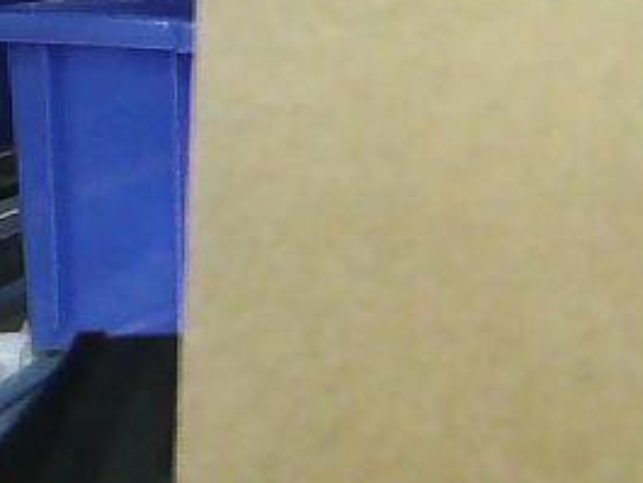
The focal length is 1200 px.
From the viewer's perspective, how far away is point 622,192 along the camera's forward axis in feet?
0.269

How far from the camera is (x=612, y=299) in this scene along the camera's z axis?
84 millimetres

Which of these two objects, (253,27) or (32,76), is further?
(32,76)

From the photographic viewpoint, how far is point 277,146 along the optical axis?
8.7 cm

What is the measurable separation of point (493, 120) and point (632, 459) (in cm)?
2.6

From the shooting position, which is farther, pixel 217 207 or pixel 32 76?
pixel 32 76

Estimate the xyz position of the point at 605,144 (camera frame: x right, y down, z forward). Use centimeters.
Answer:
(2.0, -0.7, 8.2)

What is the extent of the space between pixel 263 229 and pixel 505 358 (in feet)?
0.065

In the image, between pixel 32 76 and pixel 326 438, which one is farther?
pixel 32 76

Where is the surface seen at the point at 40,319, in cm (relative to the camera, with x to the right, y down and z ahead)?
(-14.1, 3.7, 64.6)

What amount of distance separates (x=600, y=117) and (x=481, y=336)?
18 millimetres

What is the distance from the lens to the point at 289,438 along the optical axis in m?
0.091

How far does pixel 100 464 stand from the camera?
3.53 inches

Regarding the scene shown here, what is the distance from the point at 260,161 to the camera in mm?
87

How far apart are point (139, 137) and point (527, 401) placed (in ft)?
1.750

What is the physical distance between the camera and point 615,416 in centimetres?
8.6

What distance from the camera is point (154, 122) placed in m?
0.600

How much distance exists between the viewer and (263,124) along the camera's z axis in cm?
8.7

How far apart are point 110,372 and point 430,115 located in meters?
0.035

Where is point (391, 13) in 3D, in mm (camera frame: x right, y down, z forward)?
(5, -16, 83)
